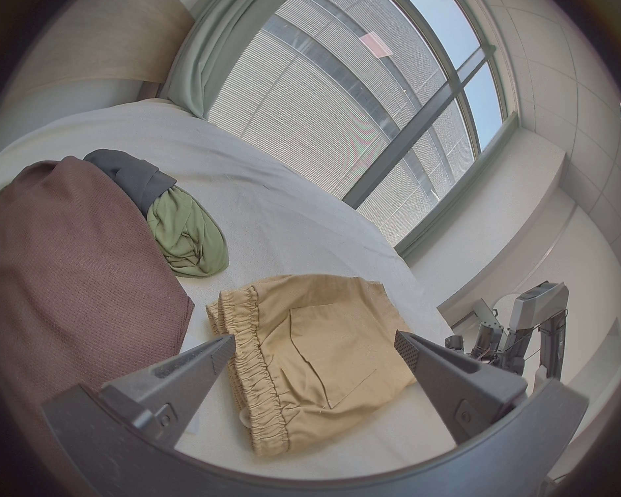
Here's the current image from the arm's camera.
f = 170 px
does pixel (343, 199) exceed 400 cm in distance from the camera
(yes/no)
no
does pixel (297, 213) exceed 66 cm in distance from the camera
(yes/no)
no
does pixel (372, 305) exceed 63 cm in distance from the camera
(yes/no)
no
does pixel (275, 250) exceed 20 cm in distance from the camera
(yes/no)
yes
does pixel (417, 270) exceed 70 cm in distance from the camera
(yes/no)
yes
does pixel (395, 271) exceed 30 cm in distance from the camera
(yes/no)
yes
